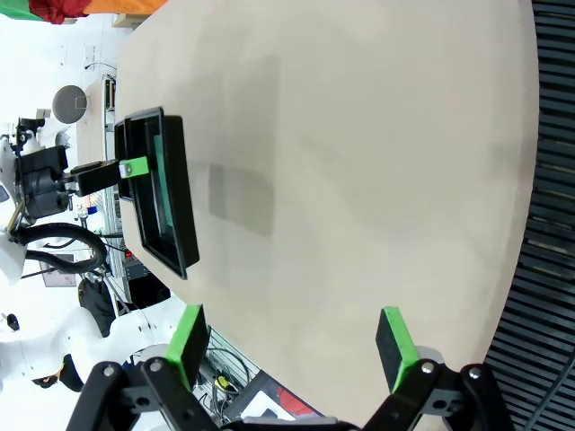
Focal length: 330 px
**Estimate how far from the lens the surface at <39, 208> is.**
32.2 centimetres

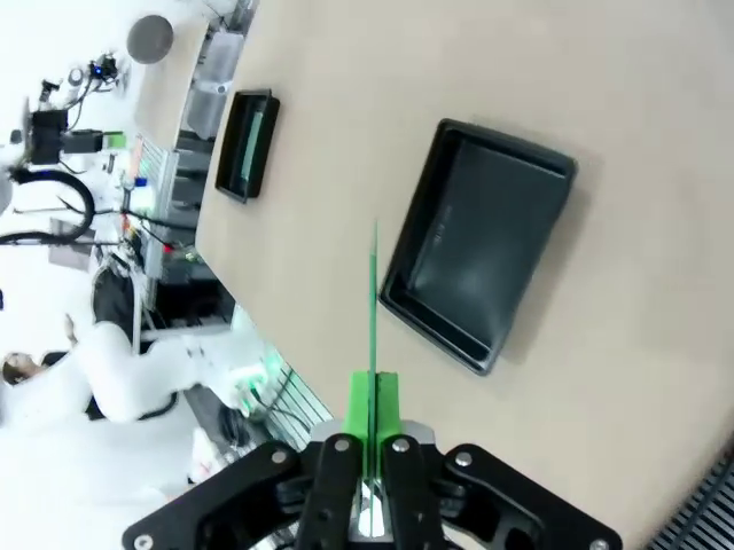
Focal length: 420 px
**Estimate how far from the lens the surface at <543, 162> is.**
30.1 centimetres

